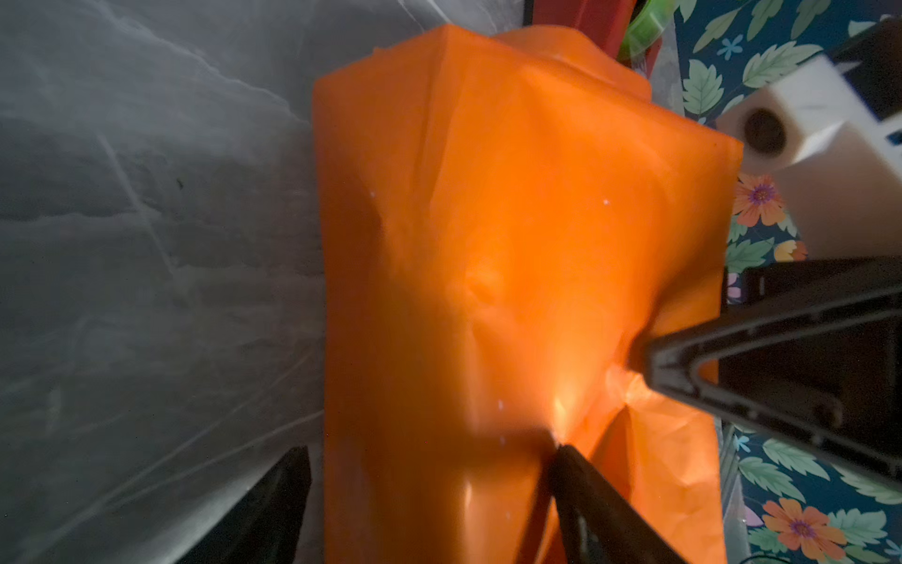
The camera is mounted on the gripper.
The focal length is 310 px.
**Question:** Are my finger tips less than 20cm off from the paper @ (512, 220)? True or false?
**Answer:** true

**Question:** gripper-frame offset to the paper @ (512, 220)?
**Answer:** right by 2.1cm, up by 6.6cm, forward by 1.6cm

